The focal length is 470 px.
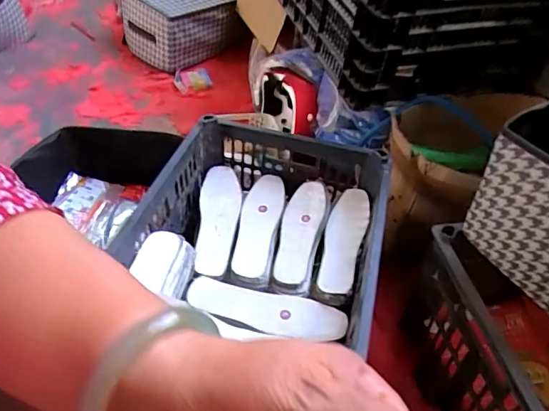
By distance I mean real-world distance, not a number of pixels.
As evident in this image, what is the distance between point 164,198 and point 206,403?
58.7cm

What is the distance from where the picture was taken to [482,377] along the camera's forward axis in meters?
0.618

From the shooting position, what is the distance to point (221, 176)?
2.939 feet

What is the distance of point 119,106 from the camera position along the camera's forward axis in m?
1.377

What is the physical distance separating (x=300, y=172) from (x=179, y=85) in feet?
2.555

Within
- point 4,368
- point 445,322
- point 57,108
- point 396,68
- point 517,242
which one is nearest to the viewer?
point 4,368

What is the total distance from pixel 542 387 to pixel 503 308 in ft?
0.456

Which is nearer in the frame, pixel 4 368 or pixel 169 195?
pixel 4 368

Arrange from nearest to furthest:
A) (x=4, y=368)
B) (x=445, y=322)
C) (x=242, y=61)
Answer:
1. (x=4, y=368)
2. (x=445, y=322)
3. (x=242, y=61)

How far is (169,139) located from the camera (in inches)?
37.56

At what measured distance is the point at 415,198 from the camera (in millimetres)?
841

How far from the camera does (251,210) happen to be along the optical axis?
2.755ft

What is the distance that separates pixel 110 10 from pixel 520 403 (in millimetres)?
1989

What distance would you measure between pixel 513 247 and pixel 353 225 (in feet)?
0.885

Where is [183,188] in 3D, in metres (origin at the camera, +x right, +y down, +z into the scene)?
(-0.157, -0.030, 0.814)

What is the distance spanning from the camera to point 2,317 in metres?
0.256

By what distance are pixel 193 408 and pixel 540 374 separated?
2.420 feet

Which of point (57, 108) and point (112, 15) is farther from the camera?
point (112, 15)

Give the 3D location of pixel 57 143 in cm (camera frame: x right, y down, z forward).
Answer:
(-46.6, -13.2, 101.5)

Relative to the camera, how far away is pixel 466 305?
64.5cm

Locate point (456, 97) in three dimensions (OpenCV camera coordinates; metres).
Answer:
(0.368, -0.219, 0.954)

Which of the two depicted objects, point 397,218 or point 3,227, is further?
point 397,218

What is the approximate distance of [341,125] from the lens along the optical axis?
106.4 cm
